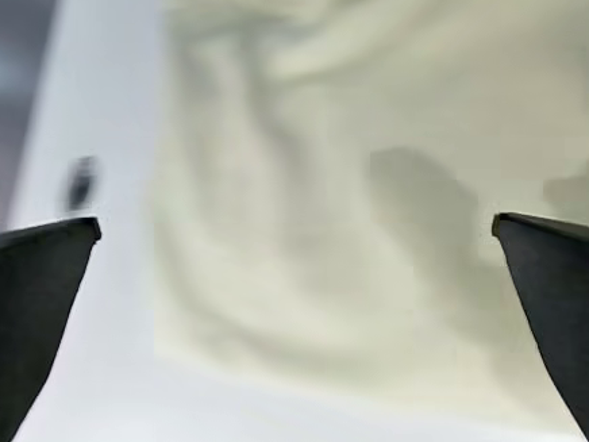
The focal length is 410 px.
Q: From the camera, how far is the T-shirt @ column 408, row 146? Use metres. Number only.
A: 0.183
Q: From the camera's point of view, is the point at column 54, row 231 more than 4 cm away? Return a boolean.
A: True
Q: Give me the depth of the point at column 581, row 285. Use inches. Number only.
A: 2.6
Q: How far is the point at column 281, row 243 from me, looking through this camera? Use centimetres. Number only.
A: 22.1
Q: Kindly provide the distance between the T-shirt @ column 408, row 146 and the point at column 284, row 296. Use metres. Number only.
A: 0.098
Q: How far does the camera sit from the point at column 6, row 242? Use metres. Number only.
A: 0.075
